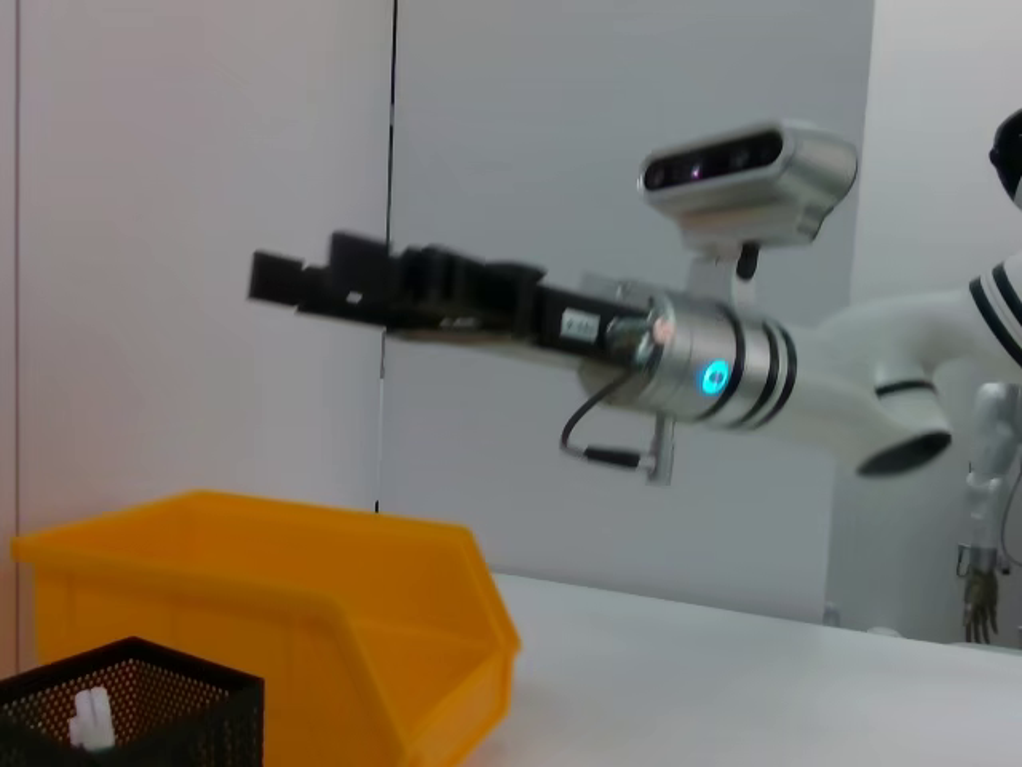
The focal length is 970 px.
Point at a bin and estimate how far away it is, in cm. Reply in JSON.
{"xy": [273, 614], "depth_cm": 42.2}
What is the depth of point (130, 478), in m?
0.613
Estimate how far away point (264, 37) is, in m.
0.702
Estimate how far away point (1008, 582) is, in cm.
220.0
